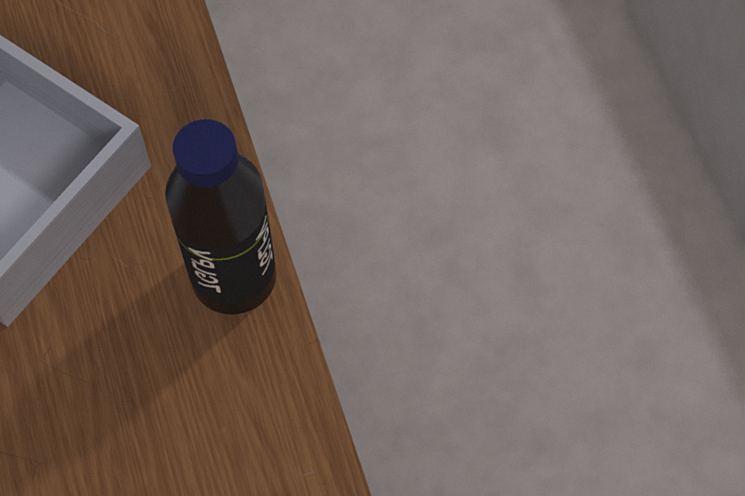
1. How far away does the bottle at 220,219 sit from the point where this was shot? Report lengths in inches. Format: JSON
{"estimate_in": 25.3}
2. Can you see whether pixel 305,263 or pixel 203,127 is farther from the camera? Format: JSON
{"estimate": "pixel 305,263"}
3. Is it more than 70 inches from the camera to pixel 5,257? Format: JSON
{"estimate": false}
